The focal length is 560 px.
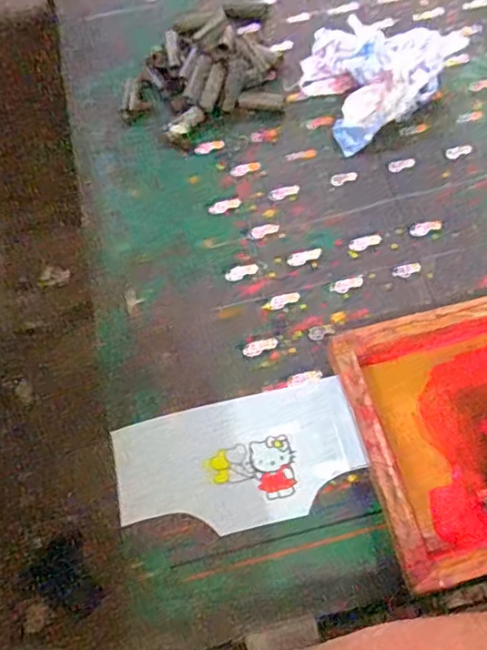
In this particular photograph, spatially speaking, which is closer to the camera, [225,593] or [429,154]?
[225,593]

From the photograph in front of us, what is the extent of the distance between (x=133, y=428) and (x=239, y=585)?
7.60 inches

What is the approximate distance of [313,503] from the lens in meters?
0.53

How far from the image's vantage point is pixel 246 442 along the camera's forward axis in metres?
0.57

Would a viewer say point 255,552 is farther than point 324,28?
No

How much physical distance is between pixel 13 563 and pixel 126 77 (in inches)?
45.45

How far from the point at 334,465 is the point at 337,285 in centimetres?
21.4

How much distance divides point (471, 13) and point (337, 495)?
723 mm

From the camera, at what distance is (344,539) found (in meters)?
0.51

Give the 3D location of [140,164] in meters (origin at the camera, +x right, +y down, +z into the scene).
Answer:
(-0.133, -0.209, 0.766)

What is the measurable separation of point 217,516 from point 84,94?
62.7 centimetres

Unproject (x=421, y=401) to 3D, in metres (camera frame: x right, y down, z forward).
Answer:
(0.189, 0.081, 0.572)

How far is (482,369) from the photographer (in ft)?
1.87

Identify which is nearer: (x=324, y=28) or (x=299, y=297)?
(x=299, y=297)

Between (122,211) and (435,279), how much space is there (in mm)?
399

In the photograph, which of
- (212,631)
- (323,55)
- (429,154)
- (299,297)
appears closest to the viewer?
(212,631)

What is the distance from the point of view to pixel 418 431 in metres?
0.55

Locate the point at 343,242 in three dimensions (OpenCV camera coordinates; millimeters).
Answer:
(122, -98, 670)

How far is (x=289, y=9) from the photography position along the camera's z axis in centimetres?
87.9

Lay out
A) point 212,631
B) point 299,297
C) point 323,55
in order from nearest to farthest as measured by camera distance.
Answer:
point 212,631 → point 299,297 → point 323,55

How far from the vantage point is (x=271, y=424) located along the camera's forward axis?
57.8 cm

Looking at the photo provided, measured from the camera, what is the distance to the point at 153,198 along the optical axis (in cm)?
73.8

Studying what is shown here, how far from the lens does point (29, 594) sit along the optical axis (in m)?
1.39
